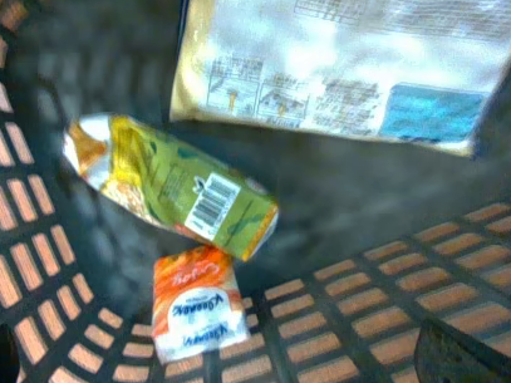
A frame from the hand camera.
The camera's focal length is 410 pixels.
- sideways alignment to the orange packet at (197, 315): Left: 0.012 meters.
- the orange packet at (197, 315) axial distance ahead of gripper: 0.107 meters.
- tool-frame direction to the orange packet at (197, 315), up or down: Down.
